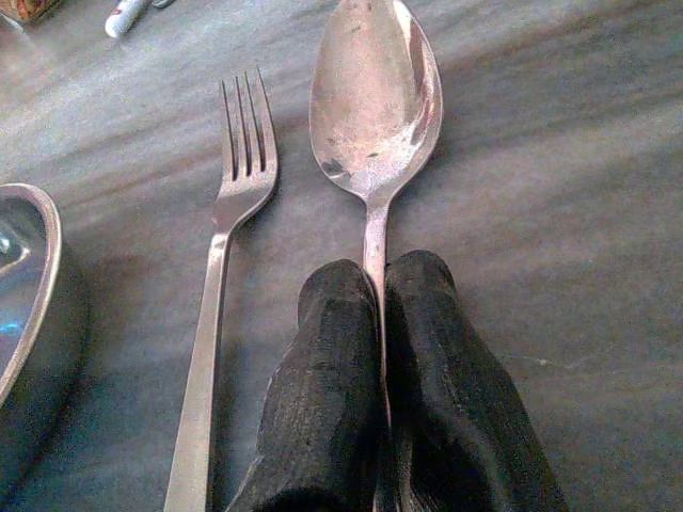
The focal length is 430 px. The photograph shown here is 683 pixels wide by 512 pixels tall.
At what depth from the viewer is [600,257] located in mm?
85

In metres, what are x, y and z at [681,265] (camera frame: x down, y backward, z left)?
(0.003, -0.079, -0.063)

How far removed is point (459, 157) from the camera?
110mm

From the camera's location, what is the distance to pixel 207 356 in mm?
104

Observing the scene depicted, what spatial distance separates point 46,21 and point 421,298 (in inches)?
15.53

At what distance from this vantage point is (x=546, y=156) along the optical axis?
10.1cm

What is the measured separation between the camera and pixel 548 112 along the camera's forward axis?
0.11 m

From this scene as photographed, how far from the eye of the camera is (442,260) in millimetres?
95

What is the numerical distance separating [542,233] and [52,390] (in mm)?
129

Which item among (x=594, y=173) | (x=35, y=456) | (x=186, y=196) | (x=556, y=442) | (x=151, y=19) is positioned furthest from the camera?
(x=151, y=19)

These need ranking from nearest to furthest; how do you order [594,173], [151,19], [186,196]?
[594,173]
[186,196]
[151,19]

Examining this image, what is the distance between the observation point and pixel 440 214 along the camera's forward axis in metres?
0.10

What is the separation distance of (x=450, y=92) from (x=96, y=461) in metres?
0.13

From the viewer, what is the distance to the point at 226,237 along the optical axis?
123 mm

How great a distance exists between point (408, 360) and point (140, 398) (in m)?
0.08

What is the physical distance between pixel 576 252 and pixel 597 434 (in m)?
0.04

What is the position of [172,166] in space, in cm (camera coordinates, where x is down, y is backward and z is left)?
(-3.1, -16.0, 6.2)

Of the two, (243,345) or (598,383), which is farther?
(243,345)

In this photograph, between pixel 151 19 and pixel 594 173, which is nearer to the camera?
pixel 594 173

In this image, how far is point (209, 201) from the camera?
0.14m

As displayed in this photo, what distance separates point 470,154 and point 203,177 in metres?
0.09

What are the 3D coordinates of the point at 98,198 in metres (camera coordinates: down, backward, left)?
(-0.021, -0.171, 0.096)
